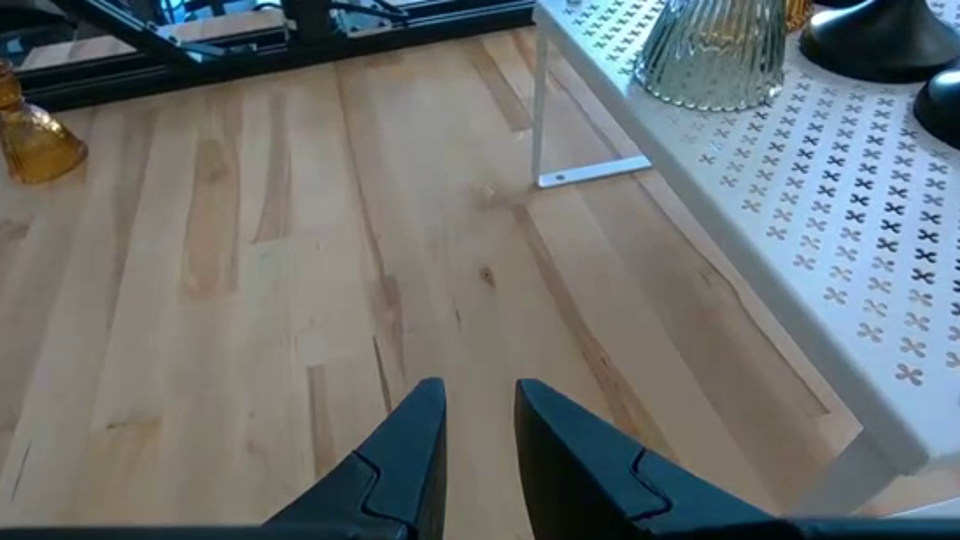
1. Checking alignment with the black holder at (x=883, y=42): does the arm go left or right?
right
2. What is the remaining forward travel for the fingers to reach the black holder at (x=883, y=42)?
19.8cm
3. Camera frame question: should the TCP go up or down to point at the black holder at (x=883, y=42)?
up
